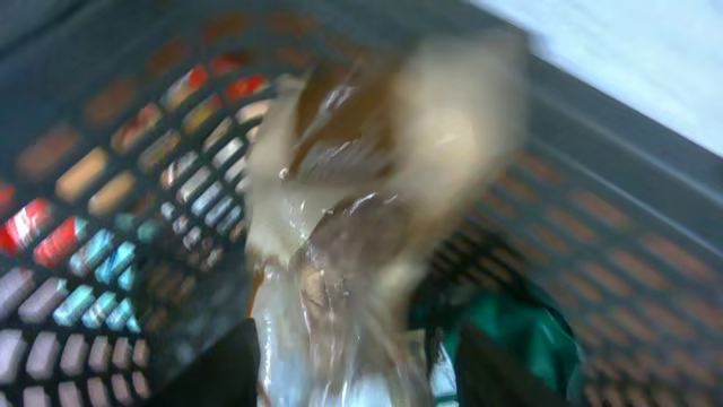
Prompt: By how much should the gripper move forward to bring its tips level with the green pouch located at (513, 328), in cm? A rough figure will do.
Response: 8 centimeters

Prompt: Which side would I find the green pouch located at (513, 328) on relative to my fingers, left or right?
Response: right

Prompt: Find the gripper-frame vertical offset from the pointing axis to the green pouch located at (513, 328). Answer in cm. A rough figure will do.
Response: down by 7 centimeters

